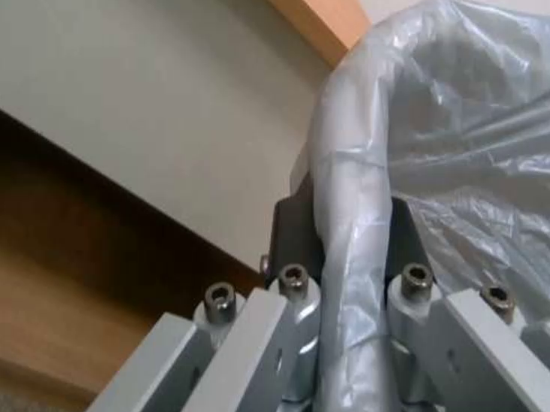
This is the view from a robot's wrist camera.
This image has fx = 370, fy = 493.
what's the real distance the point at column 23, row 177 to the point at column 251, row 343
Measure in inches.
About 19.6 inches
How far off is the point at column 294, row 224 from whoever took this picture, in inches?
About 4.7 inches
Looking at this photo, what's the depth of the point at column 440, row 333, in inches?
About 3.3 inches
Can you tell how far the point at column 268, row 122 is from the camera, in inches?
About 9.3 inches
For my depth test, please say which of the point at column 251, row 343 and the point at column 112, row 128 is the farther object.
The point at column 112, row 128
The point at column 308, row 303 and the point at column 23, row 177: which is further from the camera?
The point at column 23, row 177
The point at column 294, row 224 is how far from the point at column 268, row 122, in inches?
About 5.0 inches
